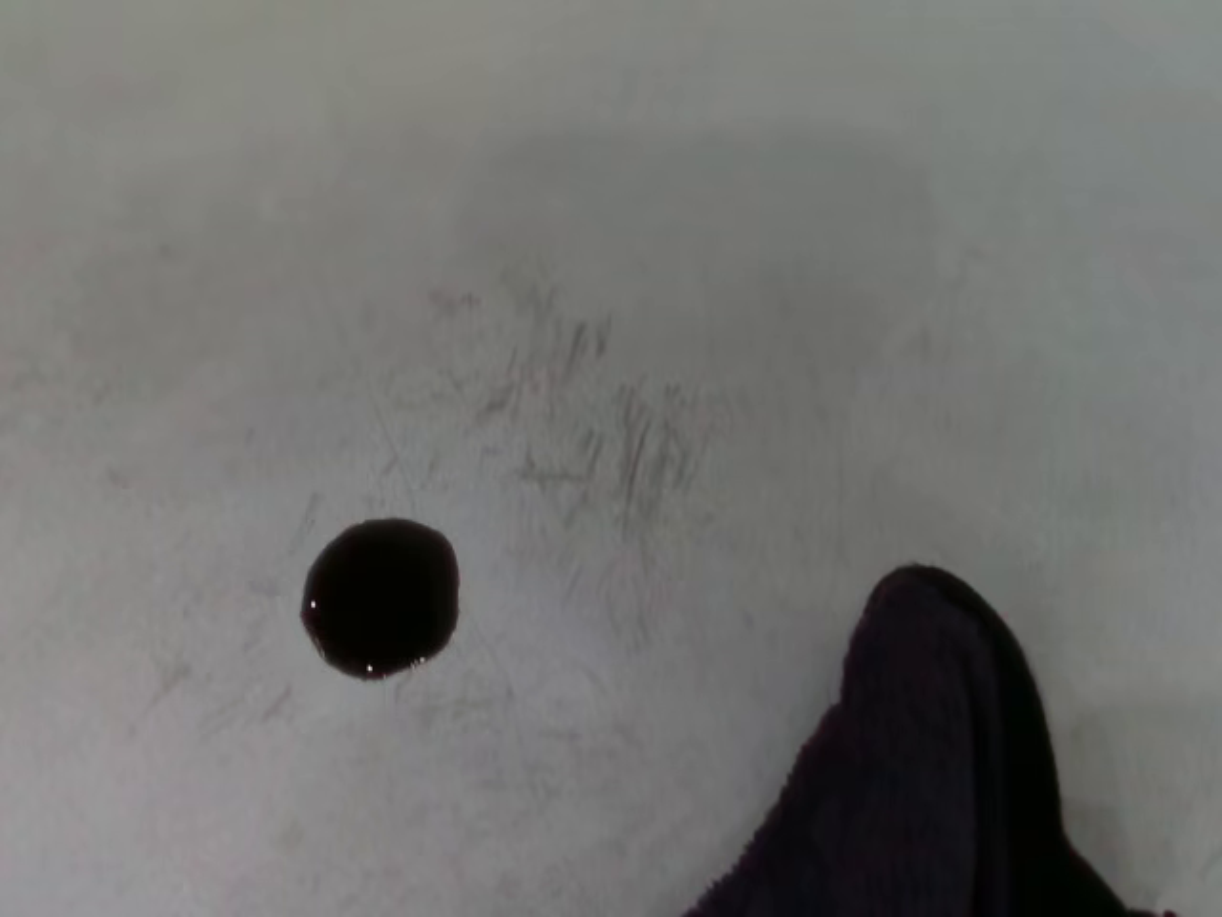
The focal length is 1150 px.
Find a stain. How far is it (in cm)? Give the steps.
Location: (384, 598)
Opposite edges: (379, 520), (379, 679)
Apparent span = 679 - 520 = 159 px
Actual span: about 3.2 cm
Depth = focal length * actual span / apparent span = 1150 * 3.2 / 159 = 23.1 cm
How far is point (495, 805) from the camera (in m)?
0.211
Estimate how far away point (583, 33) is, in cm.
28.1
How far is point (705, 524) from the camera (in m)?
0.229
